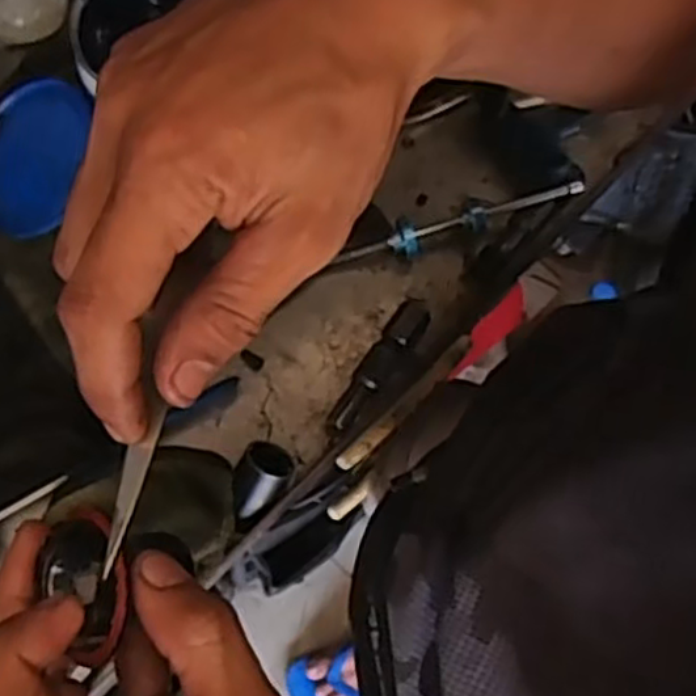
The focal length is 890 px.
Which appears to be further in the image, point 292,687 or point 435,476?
point 292,687

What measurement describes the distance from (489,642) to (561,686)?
52 mm

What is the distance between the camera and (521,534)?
0.370 meters

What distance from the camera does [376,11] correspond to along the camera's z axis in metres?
0.252

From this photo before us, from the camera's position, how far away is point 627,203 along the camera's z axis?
4.177 feet

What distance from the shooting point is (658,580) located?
301 mm

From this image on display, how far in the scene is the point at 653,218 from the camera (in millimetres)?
1278

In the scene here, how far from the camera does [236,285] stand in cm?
25.7

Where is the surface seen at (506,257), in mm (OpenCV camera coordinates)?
(100, -58, 587)

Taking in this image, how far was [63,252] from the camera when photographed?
10.31 inches

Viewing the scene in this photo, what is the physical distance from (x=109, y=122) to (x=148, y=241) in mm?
40

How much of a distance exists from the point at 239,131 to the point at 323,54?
0.107 ft

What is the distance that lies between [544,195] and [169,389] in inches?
15.43

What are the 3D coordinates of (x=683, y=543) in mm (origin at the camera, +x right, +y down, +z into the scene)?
(103, 61, 285)

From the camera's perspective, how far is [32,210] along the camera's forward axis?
563 millimetres

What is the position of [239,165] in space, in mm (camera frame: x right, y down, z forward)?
(-29, -48, 233)

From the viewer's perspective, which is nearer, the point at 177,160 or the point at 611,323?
the point at 177,160

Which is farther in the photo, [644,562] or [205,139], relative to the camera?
[644,562]

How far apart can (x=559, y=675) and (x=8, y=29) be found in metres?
0.537

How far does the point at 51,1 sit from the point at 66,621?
1.606 ft

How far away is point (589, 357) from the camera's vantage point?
1.506 feet

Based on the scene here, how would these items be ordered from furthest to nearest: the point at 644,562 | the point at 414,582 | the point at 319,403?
the point at 319,403
the point at 414,582
the point at 644,562

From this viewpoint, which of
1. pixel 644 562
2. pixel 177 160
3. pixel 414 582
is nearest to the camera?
pixel 177 160
